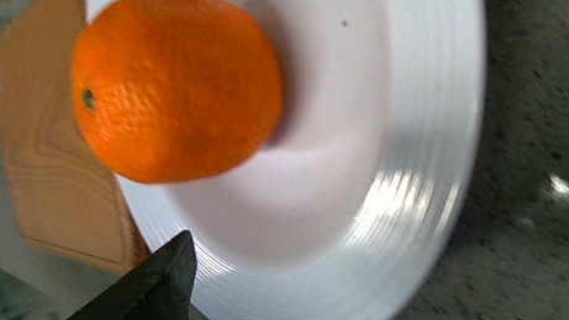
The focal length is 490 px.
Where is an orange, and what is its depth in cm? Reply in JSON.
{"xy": [178, 85], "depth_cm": 15.3}
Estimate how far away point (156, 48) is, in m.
0.153
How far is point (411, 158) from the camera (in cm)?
13.1
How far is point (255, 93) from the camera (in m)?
0.174
